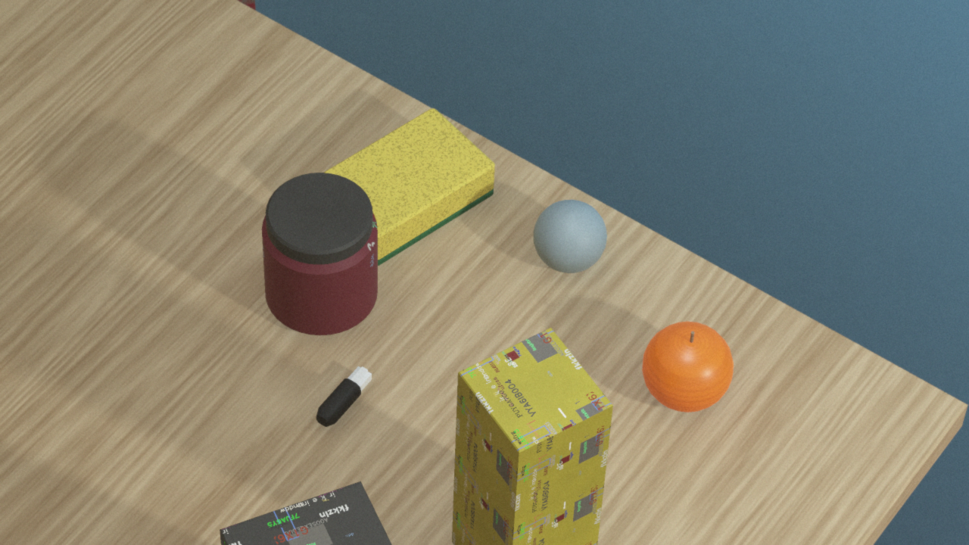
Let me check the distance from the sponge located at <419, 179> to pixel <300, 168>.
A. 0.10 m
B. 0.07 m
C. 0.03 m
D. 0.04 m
A
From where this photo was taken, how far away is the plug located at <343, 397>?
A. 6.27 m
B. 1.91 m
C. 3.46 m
B
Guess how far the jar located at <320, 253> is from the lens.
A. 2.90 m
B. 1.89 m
B
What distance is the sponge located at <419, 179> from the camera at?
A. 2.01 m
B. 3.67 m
A
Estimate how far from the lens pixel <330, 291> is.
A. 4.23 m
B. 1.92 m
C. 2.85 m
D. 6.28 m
B
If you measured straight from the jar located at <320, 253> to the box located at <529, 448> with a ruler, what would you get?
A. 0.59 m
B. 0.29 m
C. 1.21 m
B
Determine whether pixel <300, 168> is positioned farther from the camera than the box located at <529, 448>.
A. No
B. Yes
B
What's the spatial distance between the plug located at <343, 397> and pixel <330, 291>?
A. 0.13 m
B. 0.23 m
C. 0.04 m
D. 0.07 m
D
